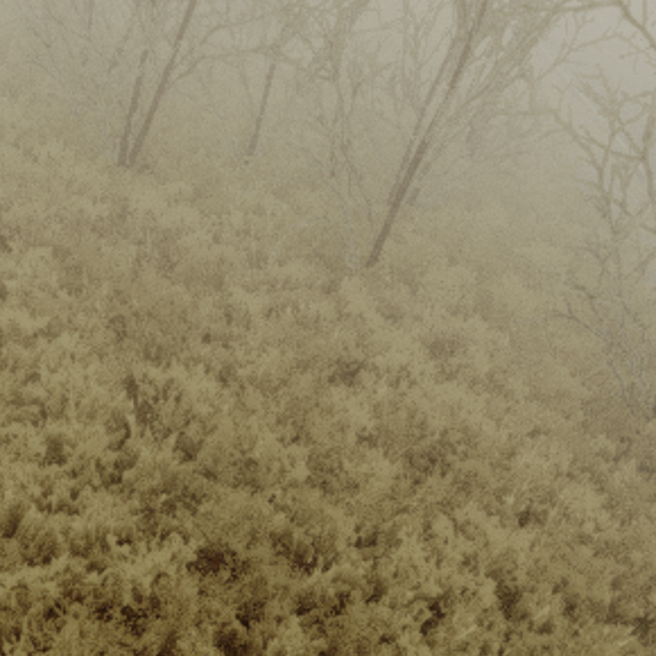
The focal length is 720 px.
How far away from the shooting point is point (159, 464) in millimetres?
5768

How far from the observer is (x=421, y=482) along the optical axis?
670 cm

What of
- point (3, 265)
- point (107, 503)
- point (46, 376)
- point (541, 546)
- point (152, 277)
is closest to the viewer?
point (107, 503)

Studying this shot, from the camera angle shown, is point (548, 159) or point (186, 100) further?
point (548, 159)

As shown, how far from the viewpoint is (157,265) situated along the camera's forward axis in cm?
848

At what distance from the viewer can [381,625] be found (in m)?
5.22

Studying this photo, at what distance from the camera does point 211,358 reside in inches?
285

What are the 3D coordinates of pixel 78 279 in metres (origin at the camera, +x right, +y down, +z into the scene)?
(-2.60, -0.48, 7.37)

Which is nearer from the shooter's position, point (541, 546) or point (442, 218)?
point (541, 546)

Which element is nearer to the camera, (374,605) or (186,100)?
(374,605)

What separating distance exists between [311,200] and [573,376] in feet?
13.8

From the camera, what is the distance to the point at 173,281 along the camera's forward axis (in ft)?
27.4

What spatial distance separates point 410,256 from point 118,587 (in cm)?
643

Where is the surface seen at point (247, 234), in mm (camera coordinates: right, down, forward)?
(-1107, -1234, 9799)

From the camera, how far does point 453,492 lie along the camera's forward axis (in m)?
6.71

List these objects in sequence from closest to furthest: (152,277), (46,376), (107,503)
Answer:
(107,503)
(46,376)
(152,277)

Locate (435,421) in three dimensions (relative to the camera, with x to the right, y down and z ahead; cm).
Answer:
(102, 93, 702)

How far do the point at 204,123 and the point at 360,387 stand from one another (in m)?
6.19

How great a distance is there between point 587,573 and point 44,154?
25.1 feet

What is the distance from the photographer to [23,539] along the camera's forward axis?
4.59 meters

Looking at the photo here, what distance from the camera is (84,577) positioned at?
4.76m

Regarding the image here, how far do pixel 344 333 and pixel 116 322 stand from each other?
7.96 ft

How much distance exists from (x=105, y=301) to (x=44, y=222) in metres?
1.32
